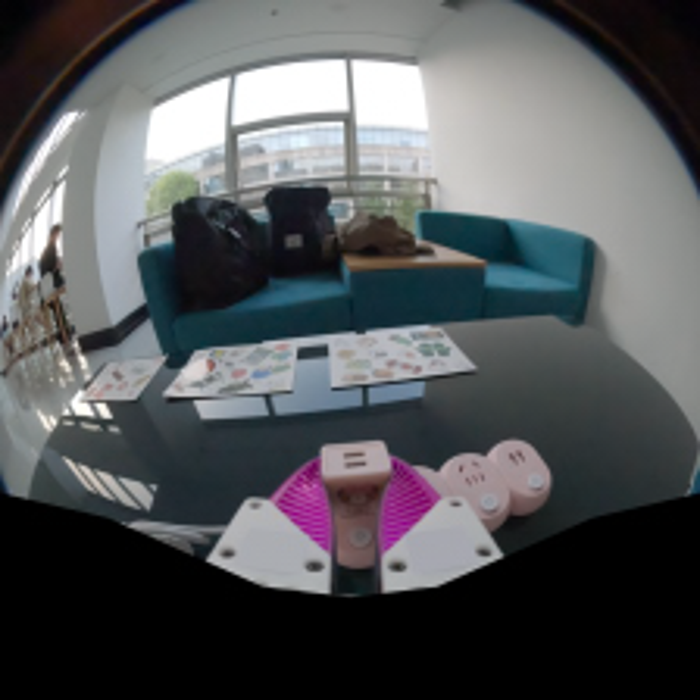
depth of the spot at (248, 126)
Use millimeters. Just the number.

2002

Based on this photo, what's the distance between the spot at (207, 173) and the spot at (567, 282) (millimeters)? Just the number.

3279

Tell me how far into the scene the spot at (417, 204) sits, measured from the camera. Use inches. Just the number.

99.8

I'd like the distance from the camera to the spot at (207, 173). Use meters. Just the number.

2.196

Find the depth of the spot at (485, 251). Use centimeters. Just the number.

138.2

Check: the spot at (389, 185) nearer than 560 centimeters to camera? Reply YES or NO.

YES.

